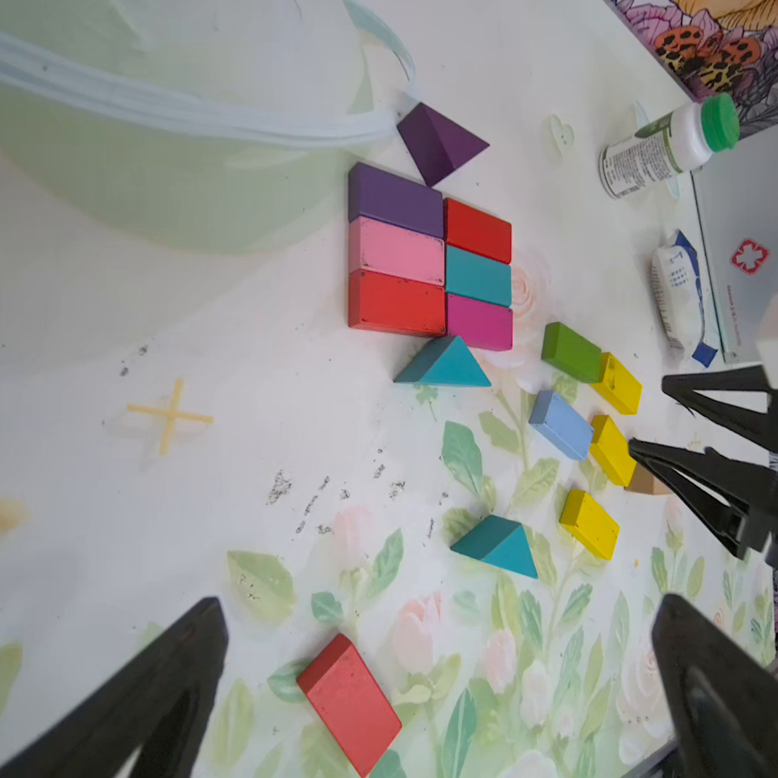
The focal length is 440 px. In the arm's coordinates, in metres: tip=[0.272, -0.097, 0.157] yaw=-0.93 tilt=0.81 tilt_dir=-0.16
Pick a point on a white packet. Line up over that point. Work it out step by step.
White packet: at (675, 289)
Where the gripper would land: (261, 500)
Offset right in the image ≈ 0.398 m
Offset up in the image ≈ 0.154 m
Image right, in the arm's axes = (cos(yaw), sin(yaw)) = (cos(-0.93), sin(-0.93)) = (0.598, -0.802)
Image up, in the arm's axes = (-sin(yaw), cos(yaw)) = (0.802, 0.598)
Move = offset right * image right + offset up * image up = 0.398 * (0.598, -0.802) + 0.154 * (0.802, 0.598) = (0.362, -0.227) m
Goal = tip + move = (0.272, -0.097) + (0.362, -0.227) = (0.634, -0.324) m
Distance to move = sqrt(0.362^2 + (-0.227)^2) = 0.427 m
Lined up before the move (within 0.02 m)? 0.427 >= 0.02, so no
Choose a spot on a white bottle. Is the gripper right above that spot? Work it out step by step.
White bottle: at (678, 138)
Where the gripper would land: (261, 500)
Offset right in the image ≈ 0.314 m
Offset up in the image ≈ 0.254 m
Image right, in the arm's axes = (cos(yaw), sin(yaw)) = (cos(-0.93), sin(-0.93)) = (0.598, -0.802)
Image up, in the arm's axes = (-sin(yaw), cos(yaw)) = (0.802, 0.598)
Move = offset right * image right + offset up * image up = 0.314 * (0.598, -0.802) + 0.254 * (0.802, 0.598) = (0.391, -0.100) m
Goal = tip + move = (0.272, -0.097) + (0.391, -0.100) = (0.663, -0.197) m
Distance to move = sqrt(0.391^2 + (-0.100)^2) = 0.404 m
Lined up (within 0.02 m)? 0.404 >= 0.02, so no
